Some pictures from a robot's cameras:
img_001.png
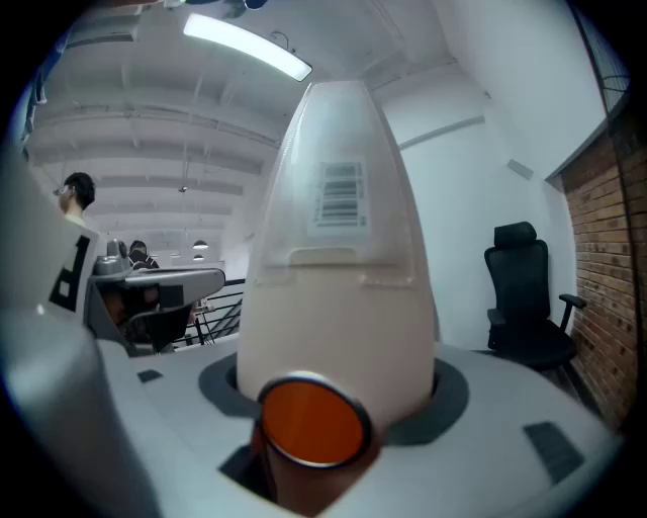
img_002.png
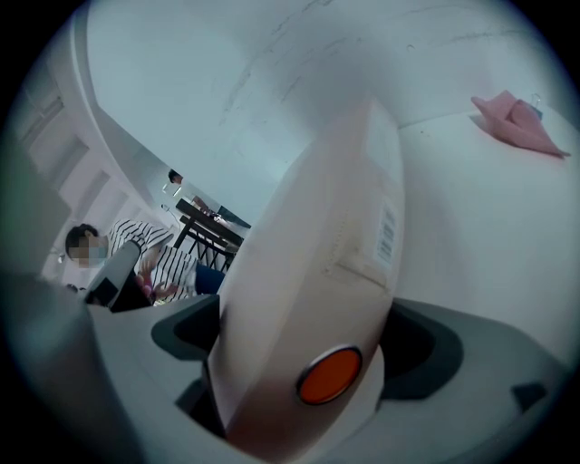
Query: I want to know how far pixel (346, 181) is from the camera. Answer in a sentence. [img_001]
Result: The range from the camera to pixel (346, 181) is 7.8 cm.
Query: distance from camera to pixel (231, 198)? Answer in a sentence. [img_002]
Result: Along the camera's viewing axis, pixel (231, 198) is 75.1 cm out.
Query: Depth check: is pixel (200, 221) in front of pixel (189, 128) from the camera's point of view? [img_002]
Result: No
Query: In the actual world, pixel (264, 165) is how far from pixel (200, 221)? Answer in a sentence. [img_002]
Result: Pixel (264, 165) and pixel (200, 221) sit about 179.7 cm from each other.
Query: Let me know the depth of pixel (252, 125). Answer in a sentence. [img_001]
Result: The depth of pixel (252, 125) is 201.3 cm.
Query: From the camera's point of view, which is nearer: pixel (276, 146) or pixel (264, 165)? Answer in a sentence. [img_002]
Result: Looking at pixel (276, 146) and pixel (264, 165), what sits nearer the lens is pixel (276, 146).
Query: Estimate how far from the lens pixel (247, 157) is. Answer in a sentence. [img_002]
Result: Looking through the camera, pixel (247, 157) is about 44.0 cm away.
